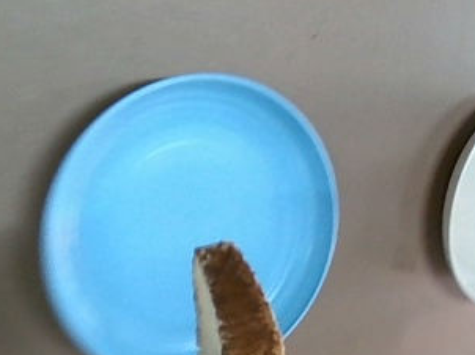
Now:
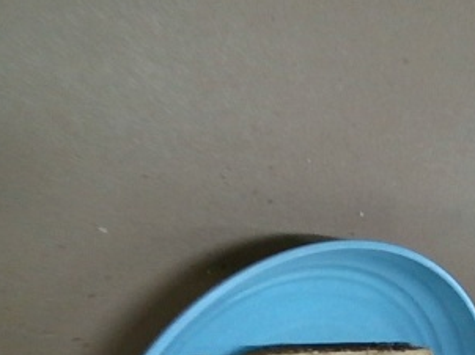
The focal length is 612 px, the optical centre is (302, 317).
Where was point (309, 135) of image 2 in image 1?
[159, 10]
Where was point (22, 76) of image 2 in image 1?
out of view
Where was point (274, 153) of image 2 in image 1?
[137, 26]
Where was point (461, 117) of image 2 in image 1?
out of view
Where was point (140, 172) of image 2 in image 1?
[46, 52]
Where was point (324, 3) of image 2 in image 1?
out of view
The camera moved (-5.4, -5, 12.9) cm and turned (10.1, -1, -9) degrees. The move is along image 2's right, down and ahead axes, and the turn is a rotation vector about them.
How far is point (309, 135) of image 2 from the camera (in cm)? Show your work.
In image 1: (159, 10)
Lens distortion: small
Corrected for the turn = (159, 10) rotated by (-10.1, 1, 9) degrees = (218, 120)
Disparity in x = 218 − 309 = -91 px
Pixels from centre = 218 − 302 = -84 px
Depth = (focal length × move right − pixels from centre × move ahead) / disparity = (612 × (-5.4) − (-84) × 12.9) / (-91) = (-3304.8 − (-1083.6)) / (-91) = -2221.2 / (-91) = 24.4 cm
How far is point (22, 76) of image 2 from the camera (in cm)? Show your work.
In image 1: out of view, so can't triangulate
Depth ≈ 18.4 cm
